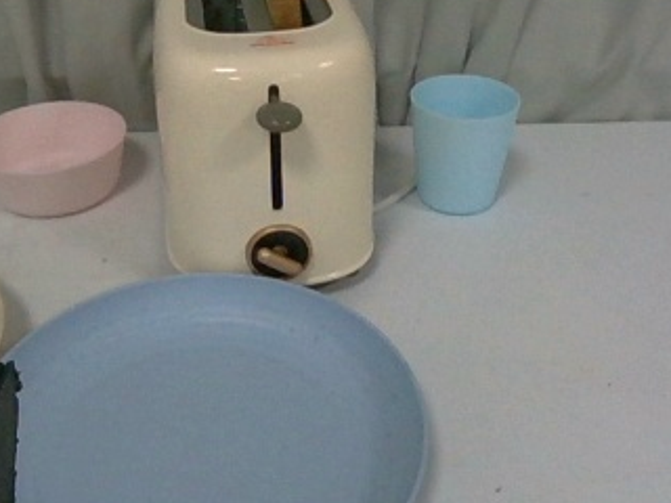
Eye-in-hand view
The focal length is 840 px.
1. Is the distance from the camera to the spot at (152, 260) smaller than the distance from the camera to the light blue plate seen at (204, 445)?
no
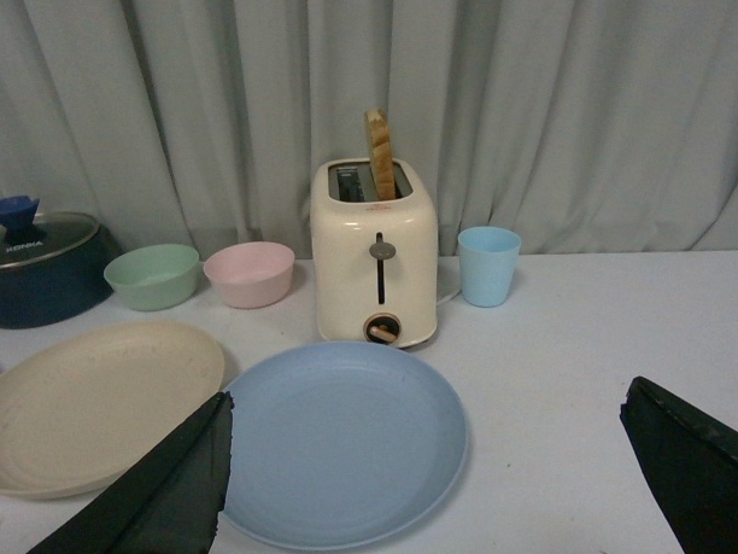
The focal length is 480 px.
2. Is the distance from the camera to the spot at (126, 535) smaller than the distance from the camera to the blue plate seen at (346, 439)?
yes
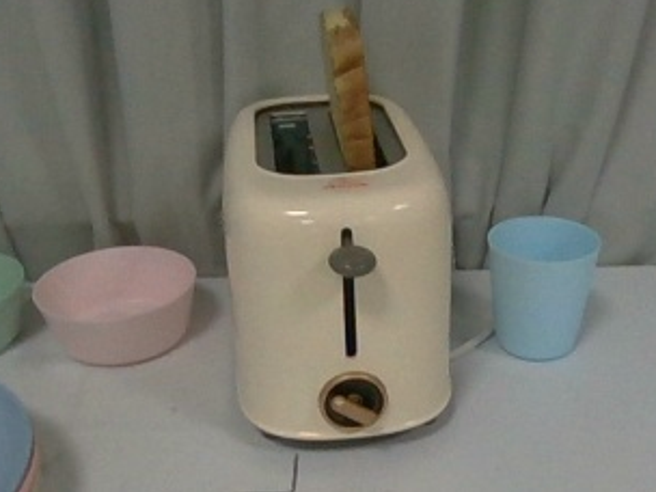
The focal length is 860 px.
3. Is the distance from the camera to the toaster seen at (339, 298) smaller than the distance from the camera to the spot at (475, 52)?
yes
